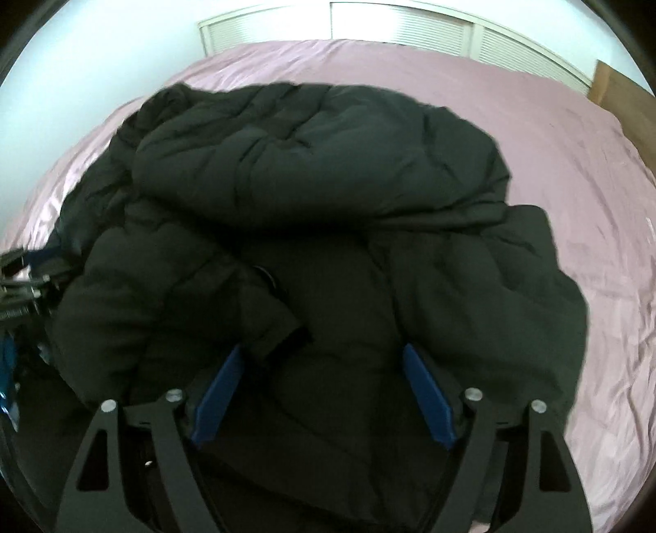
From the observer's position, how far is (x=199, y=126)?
12.1 cm

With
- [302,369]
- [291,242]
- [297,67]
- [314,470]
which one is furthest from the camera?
[297,67]

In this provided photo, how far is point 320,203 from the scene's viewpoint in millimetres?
108

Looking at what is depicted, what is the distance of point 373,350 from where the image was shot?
0.10m

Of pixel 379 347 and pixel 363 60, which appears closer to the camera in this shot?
pixel 379 347

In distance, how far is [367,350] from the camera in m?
0.10

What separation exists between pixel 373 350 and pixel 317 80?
1.566 ft

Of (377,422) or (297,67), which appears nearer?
(377,422)

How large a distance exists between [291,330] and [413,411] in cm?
5.9

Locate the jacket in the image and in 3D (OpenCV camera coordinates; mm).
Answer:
(328, 172), at (1, -45, 105)

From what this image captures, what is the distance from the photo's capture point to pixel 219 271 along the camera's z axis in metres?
0.11

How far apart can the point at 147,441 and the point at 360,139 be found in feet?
0.49

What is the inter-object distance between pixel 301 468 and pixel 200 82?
69.1cm

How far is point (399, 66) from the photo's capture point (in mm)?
415

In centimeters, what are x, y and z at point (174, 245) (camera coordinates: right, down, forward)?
(-7.4, -1.5, 10.7)

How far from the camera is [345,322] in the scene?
4.08 inches

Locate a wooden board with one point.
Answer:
(623, 94)

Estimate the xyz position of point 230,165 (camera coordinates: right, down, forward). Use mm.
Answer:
(-46, -53, 108)

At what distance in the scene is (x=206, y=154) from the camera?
0.11 metres
